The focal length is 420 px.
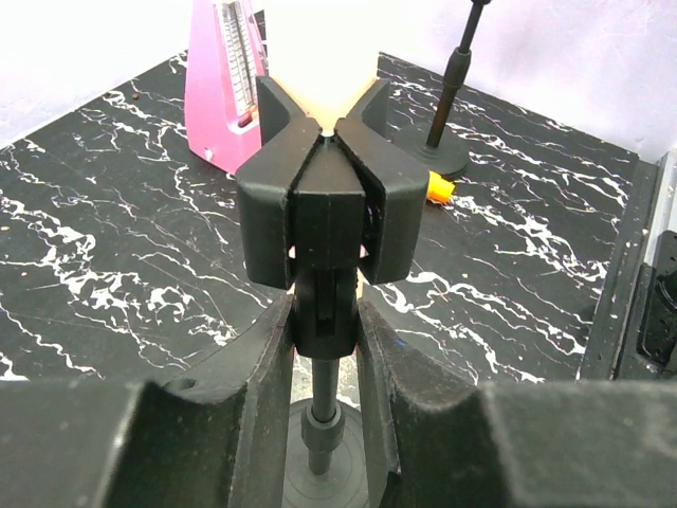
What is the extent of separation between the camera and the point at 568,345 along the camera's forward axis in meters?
0.42

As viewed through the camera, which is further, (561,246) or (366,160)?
(561,246)

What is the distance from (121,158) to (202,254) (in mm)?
194

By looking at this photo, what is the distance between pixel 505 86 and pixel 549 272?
361 millimetres

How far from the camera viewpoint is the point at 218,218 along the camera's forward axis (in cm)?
47.9

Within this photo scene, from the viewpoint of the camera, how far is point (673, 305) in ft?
1.45

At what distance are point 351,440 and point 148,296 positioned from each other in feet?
0.79

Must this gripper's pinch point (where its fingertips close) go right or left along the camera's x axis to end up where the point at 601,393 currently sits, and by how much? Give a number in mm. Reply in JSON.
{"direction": "right", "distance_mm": 24}

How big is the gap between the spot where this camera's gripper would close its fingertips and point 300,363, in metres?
0.25

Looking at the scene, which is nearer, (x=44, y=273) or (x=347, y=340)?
(x=347, y=340)

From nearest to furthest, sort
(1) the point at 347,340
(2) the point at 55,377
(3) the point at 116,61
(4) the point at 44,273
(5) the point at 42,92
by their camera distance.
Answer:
(1) the point at 347,340 → (2) the point at 55,377 → (4) the point at 44,273 → (5) the point at 42,92 → (3) the point at 116,61

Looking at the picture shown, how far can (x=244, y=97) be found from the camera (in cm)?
46.9

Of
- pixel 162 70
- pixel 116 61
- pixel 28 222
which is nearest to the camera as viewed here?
pixel 28 222

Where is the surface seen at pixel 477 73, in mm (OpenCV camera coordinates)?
(244, -305, 683)

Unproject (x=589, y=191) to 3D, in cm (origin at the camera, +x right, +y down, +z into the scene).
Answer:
(35.1, -9.0, 55.6)

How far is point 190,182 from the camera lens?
20.01 inches

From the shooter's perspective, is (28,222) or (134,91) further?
(134,91)

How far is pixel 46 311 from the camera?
395 mm

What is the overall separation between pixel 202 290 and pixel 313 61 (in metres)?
0.35

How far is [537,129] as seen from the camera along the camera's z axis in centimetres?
62.8

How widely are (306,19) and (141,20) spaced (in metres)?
0.64

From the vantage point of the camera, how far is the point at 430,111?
24.93 inches

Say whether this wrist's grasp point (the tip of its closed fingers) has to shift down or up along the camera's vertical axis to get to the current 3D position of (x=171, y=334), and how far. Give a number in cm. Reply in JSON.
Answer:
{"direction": "down", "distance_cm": 5.5}

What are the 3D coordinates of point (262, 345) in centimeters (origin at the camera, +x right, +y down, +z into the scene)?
(-1.6, 2.0, 9.6)

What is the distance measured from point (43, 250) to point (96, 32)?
322 mm

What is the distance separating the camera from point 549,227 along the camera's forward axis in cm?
51.1

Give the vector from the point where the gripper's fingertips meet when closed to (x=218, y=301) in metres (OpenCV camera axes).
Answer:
(-0.111, 0.026, 0.267)
